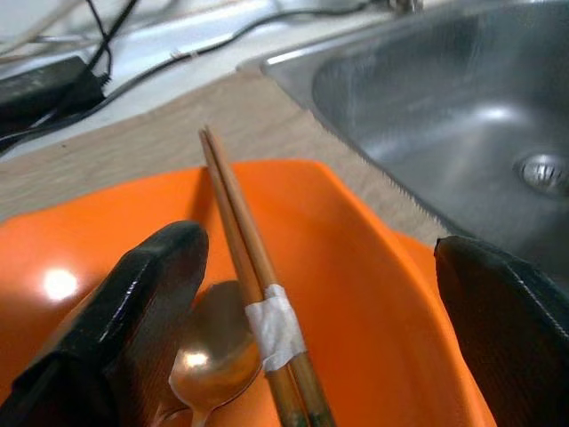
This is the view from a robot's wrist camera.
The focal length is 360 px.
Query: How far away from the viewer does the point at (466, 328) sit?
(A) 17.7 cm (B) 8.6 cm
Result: (B) 8.6 cm
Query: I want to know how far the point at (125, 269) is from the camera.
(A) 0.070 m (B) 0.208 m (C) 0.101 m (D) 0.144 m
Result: (A) 0.070 m
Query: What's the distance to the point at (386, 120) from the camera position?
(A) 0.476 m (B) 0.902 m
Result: (A) 0.476 m
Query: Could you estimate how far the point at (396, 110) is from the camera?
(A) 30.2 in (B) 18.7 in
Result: (B) 18.7 in
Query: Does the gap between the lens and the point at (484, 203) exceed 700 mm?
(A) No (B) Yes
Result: (A) No
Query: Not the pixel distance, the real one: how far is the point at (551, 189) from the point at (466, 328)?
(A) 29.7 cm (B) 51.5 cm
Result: (B) 51.5 cm
